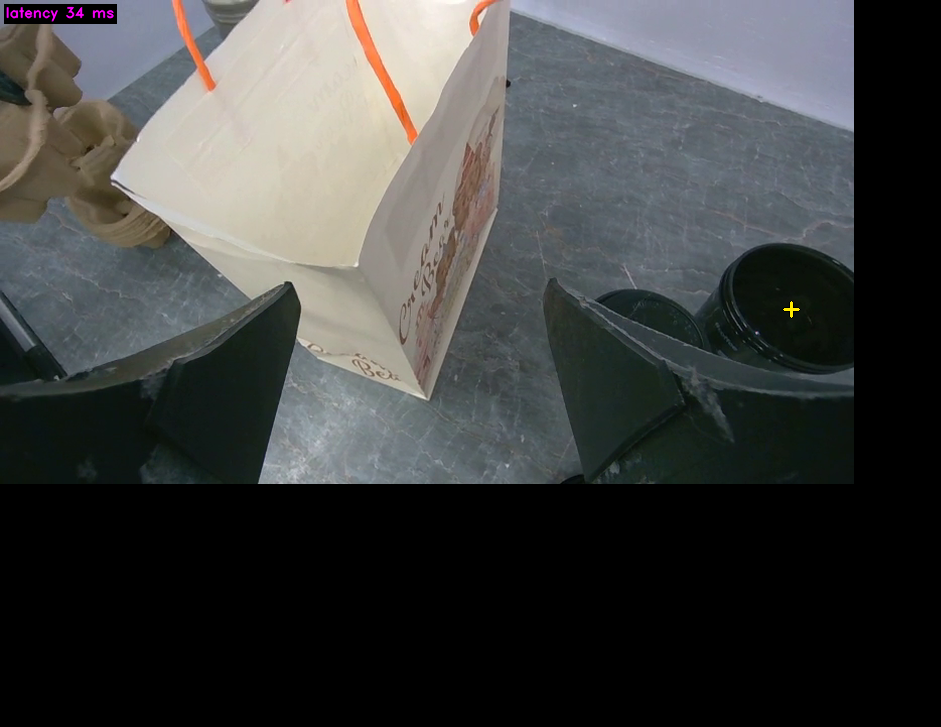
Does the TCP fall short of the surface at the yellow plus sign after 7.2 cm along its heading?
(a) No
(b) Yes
(b) Yes
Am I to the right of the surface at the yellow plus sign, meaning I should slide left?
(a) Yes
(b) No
(b) No
